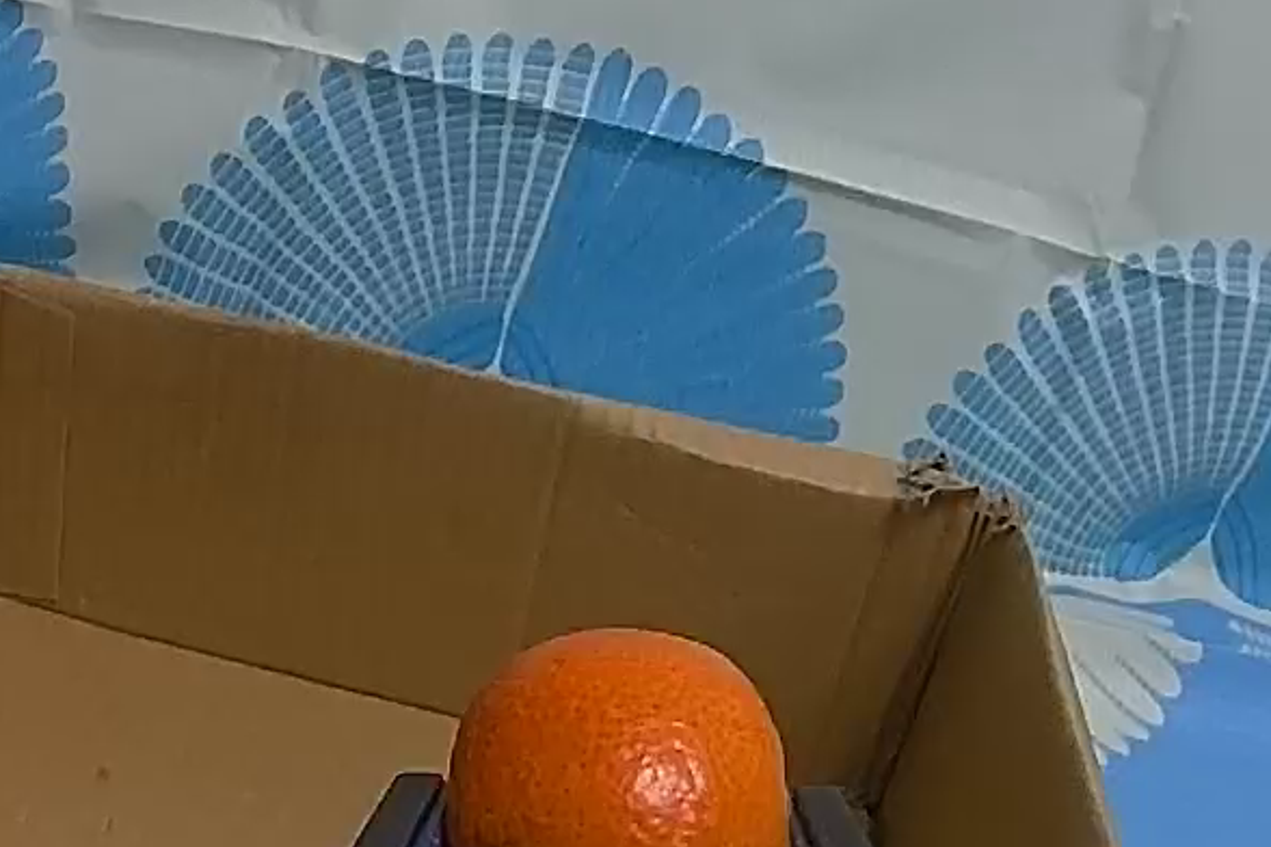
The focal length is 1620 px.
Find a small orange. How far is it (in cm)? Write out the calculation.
Location: (619, 839)
Edge pixels: (446, 827), (787, 827)
Size in pixels = 787 − 446 = 341 px
Physical size ≈ 2.8 cm
Depth = focal length × physical size ÷ size in pixels = 1620 × 2.8 ÷ 341 = 13.3 cm
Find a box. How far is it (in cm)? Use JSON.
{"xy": [68, 606], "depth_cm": 44.5}
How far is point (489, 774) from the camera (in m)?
0.131
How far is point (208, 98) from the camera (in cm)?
58.1
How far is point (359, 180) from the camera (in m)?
0.591
